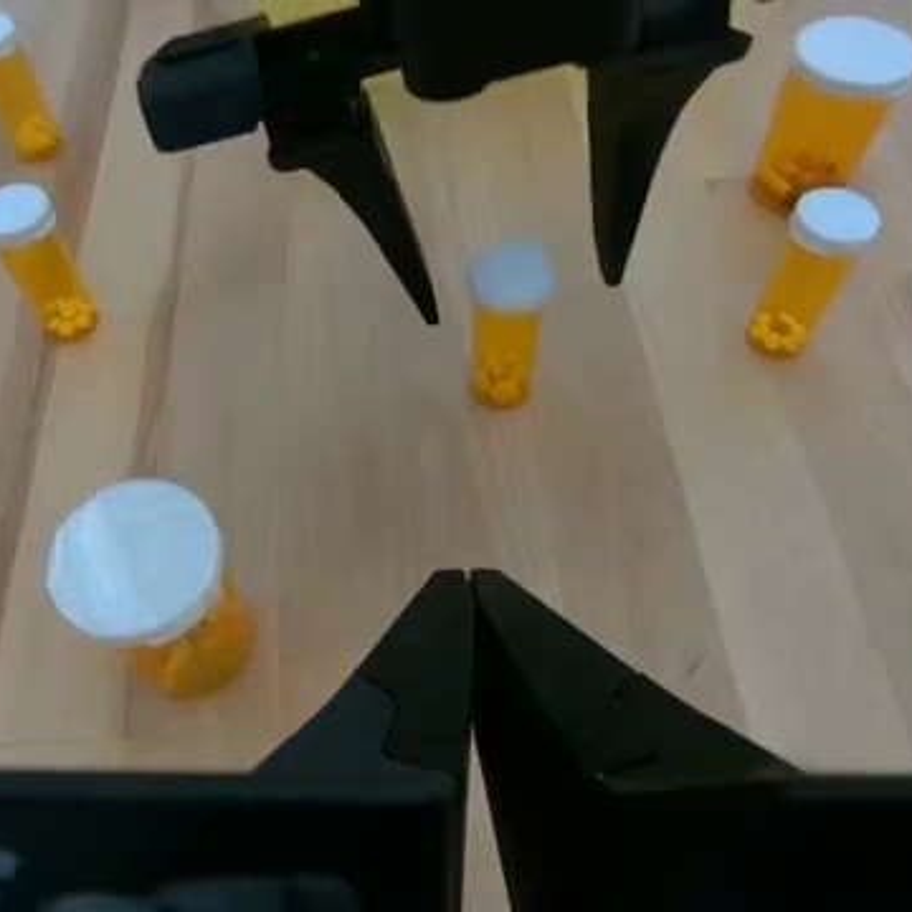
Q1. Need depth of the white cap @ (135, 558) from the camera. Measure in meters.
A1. 0.210 m.

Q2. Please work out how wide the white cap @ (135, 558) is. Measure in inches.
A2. 1.8 in.

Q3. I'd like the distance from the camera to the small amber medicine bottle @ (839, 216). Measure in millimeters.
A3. 267 mm.

